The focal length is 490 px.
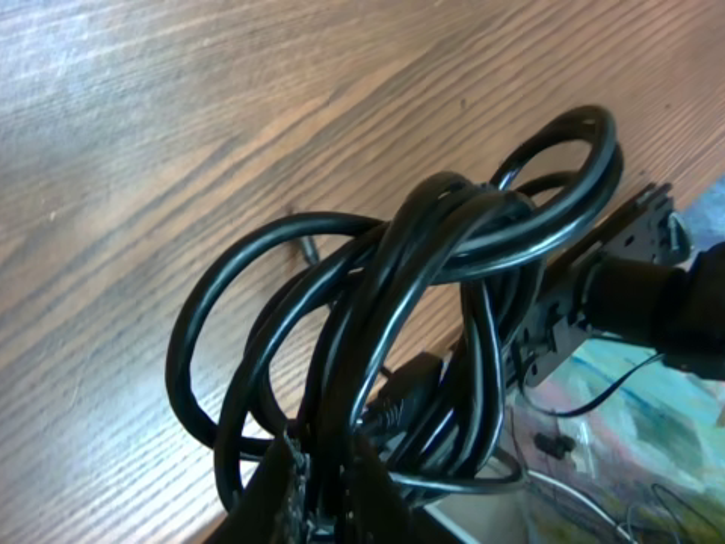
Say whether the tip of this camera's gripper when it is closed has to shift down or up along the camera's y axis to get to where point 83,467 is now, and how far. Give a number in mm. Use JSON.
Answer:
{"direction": "down", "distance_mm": 66}

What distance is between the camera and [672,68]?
491 millimetres

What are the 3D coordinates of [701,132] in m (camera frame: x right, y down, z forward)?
(0.362, -0.150, 0.546)

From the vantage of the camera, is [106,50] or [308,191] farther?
[308,191]

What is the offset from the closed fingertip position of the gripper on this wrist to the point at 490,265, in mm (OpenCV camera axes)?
(33, -35, 6)

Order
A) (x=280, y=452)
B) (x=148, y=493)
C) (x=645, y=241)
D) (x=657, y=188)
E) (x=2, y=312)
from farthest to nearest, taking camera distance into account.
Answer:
1. (x=657, y=188)
2. (x=645, y=241)
3. (x=148, y=493)
4. (x=2, y=312)
5. (x=280, y=452)

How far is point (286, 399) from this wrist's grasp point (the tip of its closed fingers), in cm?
21.5

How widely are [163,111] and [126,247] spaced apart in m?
0.07

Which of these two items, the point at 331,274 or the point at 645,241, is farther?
the point at 645,241

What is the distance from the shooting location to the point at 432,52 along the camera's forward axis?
0.32m

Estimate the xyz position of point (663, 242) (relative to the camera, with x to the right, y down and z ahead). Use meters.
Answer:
(0.294, -0.029, 0.497)

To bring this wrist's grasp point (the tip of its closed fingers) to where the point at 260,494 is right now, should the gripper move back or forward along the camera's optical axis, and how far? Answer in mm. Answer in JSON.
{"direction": "back", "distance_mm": 31}

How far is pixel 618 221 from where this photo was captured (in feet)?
1.50

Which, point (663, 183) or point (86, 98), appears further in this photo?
point (663, 183)

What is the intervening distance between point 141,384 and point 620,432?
1.47 meters

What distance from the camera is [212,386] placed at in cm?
27.3

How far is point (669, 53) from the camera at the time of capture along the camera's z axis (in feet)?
1.58

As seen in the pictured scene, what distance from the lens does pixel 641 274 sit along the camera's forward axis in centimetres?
37.3

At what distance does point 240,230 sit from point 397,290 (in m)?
0.19

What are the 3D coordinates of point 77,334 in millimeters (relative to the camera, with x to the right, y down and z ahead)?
(-138, 30, 228)

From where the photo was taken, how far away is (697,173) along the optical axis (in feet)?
1.84

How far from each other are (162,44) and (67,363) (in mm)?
160

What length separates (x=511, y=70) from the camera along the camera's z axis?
1.196 feet

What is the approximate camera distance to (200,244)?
0.836 feet

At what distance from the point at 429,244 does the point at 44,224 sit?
19.7 centimetres

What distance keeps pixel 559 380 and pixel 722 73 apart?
1106 millimetres

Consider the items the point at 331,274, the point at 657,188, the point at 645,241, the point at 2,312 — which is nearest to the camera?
the point at 331,274
